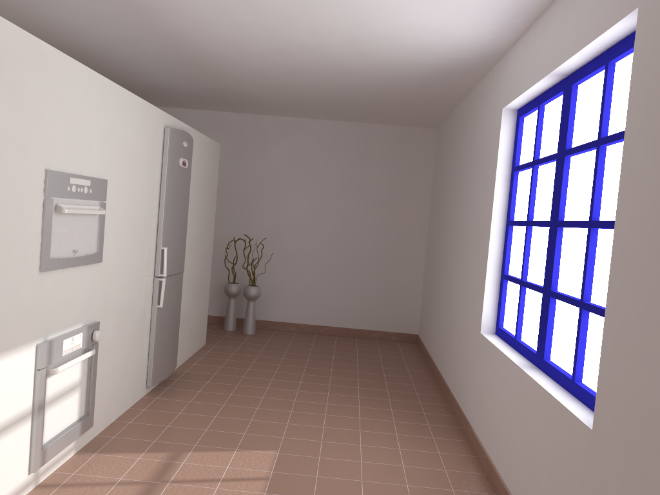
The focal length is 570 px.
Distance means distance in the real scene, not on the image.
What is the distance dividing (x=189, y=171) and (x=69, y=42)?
1.27m

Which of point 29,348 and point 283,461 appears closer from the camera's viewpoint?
point 29,348

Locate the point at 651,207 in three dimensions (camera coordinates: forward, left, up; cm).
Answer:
(170, -96, 12)

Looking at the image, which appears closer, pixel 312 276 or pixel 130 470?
pixel 130 470

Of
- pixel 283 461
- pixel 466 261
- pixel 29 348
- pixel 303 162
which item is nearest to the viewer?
pixel 29 348

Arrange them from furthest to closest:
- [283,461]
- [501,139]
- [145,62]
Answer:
[145,62] > [501,139] > [283,461]

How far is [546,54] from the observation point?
2.81 meters

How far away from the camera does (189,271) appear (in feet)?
16.2

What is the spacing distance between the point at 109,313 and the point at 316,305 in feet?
11.8

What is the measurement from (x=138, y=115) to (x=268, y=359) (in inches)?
106

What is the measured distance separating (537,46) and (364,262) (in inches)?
156

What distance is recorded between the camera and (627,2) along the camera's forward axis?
1.98 meters

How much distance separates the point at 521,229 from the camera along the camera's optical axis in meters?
3.64

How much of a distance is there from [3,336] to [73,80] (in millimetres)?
1204

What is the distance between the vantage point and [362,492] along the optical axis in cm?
288

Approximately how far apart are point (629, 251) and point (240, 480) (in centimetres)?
212

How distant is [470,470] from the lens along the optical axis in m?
3.25

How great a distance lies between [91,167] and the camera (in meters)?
2.95

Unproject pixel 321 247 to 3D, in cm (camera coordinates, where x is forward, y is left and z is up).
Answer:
(669, 10, 0)

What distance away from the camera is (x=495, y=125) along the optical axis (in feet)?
12.3

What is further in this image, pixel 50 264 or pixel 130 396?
pixel 130 396

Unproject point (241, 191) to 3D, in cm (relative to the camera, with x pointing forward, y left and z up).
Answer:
(670, 104, 66)

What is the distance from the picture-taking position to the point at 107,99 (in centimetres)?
306
